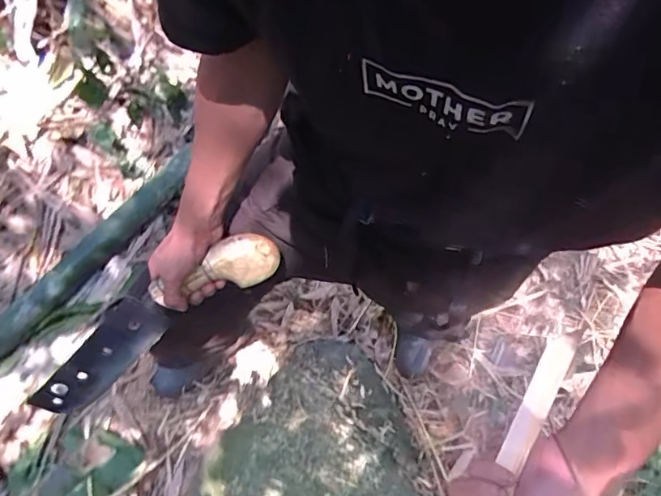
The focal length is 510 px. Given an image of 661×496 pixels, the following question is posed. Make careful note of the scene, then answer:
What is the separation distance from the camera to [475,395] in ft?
4.516

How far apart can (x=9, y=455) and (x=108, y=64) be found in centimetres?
90.8

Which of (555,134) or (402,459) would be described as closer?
(555,134)

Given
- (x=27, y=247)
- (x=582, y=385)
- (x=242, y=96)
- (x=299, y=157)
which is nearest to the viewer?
(x=242, y=96)

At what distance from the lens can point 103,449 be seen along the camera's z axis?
2.687ft

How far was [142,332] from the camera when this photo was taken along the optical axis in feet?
2.148

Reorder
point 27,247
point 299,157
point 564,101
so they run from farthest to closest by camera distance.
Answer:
point 27,247 → point 299,157 → point 564,101

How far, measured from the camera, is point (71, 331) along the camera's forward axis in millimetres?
1167

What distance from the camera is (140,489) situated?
1.082 m

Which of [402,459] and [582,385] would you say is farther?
[582,385]

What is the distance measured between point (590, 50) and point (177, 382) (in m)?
1.130

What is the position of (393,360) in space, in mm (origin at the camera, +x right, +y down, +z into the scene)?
(166, 296, 1345)

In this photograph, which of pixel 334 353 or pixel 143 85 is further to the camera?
pixel 143 85

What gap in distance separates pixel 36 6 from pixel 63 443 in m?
1.043

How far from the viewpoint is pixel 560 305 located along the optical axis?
154.6cm

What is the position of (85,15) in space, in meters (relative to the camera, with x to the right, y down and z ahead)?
(-0.630, -0.596, 1.309)

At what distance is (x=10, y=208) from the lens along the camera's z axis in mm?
1243

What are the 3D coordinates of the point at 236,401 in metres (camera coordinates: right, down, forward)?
(-0.211, 0.344, 1.142)

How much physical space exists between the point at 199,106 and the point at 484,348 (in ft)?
3.773

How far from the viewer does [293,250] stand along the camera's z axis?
0.674 m

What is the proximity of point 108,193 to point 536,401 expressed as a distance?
3.819 ft

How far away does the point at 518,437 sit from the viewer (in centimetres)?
44.4

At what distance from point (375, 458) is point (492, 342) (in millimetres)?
589
